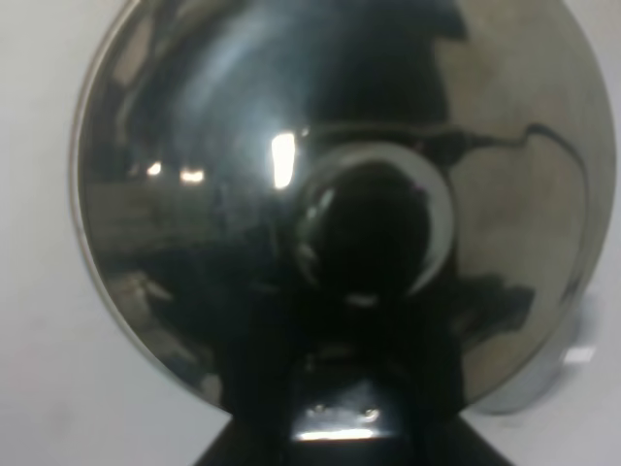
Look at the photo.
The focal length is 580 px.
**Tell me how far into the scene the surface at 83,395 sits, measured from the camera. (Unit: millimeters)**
Estimated at 274 millimeters.

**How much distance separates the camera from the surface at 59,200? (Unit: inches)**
The surface at 59,200 sits about 10.1 inches away.

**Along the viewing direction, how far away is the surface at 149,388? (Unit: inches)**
11.3 inches or so.

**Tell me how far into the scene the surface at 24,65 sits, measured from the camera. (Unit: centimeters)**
Its depth is about 24.0 centimeters.

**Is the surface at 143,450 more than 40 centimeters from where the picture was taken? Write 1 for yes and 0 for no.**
0

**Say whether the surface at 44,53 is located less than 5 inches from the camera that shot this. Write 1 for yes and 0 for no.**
0

